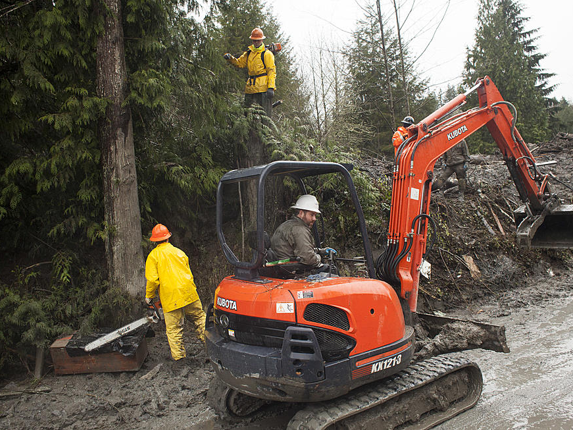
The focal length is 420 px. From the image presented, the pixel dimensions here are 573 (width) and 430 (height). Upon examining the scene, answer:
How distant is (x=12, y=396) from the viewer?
4666 millimetres

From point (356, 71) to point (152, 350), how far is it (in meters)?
9.89

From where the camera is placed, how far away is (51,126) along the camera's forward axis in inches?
236

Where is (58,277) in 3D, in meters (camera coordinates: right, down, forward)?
(-3.27, 0.90, 6.04)

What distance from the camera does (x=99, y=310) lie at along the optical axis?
5.64 metres

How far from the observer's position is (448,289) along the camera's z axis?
25.5 ft

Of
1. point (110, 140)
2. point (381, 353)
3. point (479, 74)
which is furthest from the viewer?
point (479, 74)

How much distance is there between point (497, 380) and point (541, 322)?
7.91ft

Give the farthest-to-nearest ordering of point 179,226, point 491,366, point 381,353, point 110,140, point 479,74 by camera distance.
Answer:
point 479,74
point 179,226
point 110,140
point 491,366
point 381,353

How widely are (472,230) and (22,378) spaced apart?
846 cm

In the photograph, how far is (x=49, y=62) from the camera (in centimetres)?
551

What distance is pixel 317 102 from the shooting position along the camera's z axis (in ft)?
40.6

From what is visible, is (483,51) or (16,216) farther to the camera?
(483,51)

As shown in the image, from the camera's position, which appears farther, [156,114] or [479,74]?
[479,74]

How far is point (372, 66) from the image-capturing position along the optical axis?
38.3 feet

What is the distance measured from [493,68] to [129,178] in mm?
24675

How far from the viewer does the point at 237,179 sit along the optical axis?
393 cm

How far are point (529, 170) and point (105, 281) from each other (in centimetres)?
631

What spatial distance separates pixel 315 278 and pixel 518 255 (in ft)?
22.8

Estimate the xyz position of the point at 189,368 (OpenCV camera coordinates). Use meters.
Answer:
(-1.20, 1.90, 5.18)

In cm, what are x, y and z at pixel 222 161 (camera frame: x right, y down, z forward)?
(-113, -96, 742)

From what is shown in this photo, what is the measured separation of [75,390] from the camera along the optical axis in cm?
474

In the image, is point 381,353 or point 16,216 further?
point 16,216
